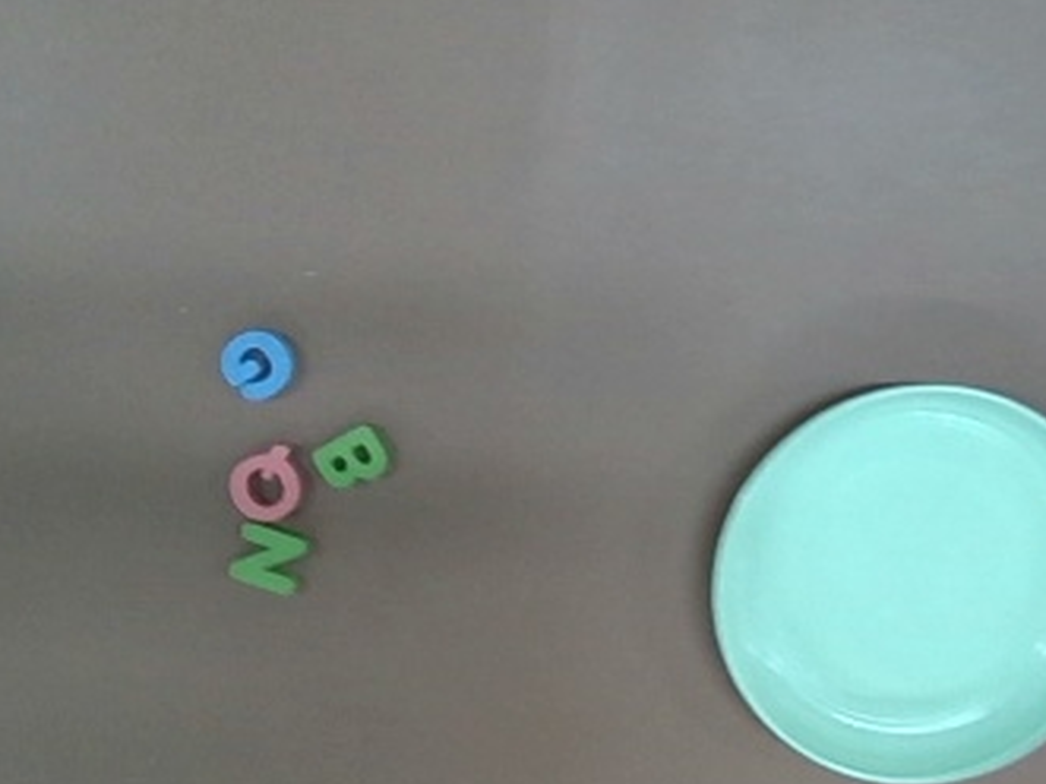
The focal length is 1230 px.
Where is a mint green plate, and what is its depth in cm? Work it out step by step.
Location: (924, 557)
Endpoints: (922, 387), (922, 782)
Size in the image = 782 − 387 = 395 px
True size ≈ 19.5 cm
Distance from the camera = focal length × true size / size in the image = 1230 × 19.5 / 395 = 60.7 cm
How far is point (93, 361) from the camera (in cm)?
57.0
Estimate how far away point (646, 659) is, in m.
0.605
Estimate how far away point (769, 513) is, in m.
0.587
